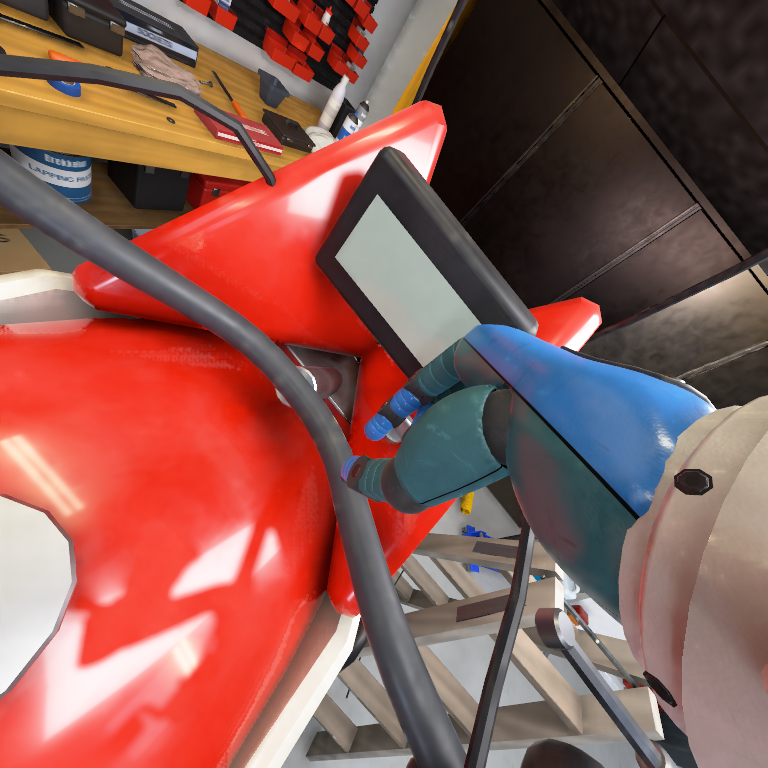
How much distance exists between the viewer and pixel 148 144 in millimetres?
907

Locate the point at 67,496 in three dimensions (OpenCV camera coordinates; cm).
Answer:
(-16.2, 5.8, 15.2)

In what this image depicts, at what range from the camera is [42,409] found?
16.5 cm

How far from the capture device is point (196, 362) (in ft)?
0.815

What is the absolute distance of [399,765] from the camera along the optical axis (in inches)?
49.21

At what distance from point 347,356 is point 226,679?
0.302 meters

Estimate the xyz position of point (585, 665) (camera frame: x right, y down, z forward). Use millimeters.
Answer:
(103, 144, 152)

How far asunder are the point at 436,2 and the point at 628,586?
2860mm

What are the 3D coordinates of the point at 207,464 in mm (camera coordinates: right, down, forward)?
(-122, 56, 205)

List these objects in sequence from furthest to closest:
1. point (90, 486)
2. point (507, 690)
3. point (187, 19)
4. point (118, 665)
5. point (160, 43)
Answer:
1. point (507, 690)
2. point (187, 19)
3. point (160, 43)
4. point (90, 486)
5. point (118, 665)

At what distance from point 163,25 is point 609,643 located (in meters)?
2.318

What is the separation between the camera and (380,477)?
0.386ft

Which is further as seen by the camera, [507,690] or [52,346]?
[507,690]

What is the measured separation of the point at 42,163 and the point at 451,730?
1768mm

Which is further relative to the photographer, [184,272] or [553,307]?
[553,307]

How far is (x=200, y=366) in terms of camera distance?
248mm

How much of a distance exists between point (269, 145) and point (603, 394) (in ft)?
5.092

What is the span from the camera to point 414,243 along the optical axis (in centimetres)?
21.3

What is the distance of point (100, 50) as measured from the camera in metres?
0.882

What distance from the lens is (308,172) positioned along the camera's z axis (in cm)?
23.2

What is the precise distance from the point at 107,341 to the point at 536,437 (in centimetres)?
28.0

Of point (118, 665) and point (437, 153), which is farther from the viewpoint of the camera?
point (437, 153)

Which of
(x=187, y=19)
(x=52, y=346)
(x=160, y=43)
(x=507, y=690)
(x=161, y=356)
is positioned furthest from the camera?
(x=507, y=690)
